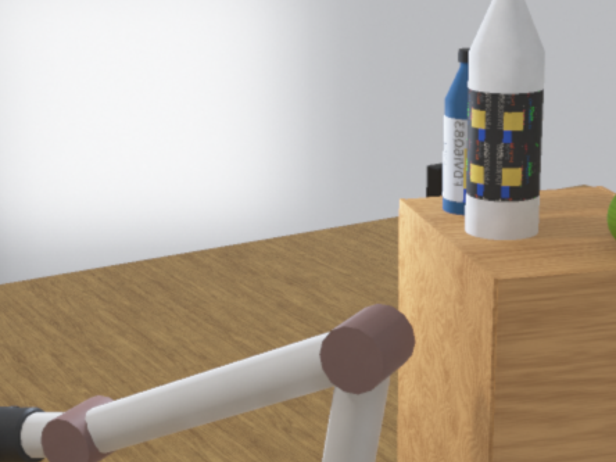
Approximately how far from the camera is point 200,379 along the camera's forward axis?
1.25 metres

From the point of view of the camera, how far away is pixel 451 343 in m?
1.27

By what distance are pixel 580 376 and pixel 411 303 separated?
0.915ft

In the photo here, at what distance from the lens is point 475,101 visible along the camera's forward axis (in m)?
1.24

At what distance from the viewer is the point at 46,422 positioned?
4.490 feet

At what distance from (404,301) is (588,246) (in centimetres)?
27.4

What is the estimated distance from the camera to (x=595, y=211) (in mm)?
1364

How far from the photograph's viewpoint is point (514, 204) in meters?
1.25

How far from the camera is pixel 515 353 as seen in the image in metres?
1.16

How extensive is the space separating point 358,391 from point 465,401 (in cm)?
16.0

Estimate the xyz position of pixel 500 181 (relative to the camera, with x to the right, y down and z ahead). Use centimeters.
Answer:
(19.3, -5.0, 124.3)

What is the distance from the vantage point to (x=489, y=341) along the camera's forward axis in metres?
1.16

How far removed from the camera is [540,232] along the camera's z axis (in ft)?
4.22

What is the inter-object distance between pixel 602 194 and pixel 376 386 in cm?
45.4

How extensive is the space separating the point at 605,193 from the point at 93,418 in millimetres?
636

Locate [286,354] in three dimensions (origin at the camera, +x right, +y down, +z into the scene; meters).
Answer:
(-0.020, 0.118, 1.185)

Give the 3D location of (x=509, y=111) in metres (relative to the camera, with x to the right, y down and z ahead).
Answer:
(0.199, -0.118, 1.223)
